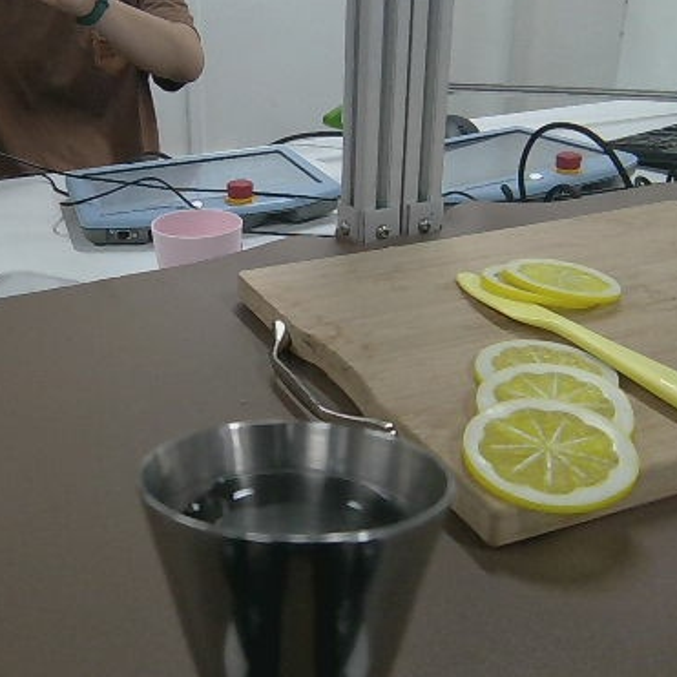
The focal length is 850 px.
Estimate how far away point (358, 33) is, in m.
0.519
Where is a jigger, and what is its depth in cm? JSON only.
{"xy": [325, 573], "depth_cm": 13.7}
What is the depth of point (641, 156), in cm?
111.0
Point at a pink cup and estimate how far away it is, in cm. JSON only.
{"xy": [188, 236], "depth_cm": 73.3}
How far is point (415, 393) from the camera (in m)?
0.353
